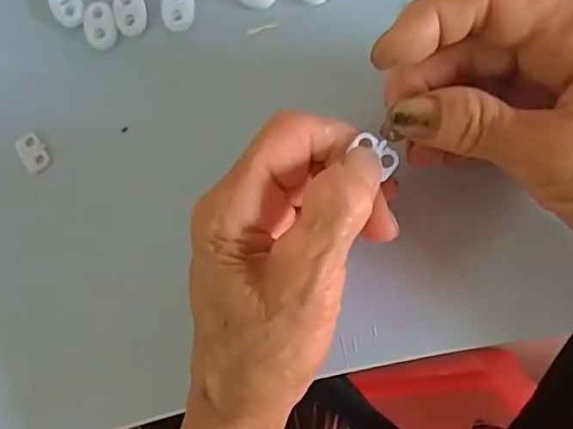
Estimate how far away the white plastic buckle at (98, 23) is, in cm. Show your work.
Endpoints: (92, 2), (106, 50)
True size ~ 2.3 cm
Size in pixels = sqrt((106 - 92)**2 + (50 - 2)**2) = 50 px
Focal length ~ 590 px
Distance from the camera = focal length * true size / size in pixels = 590 * 2.3 / 50 = 27.1 cm
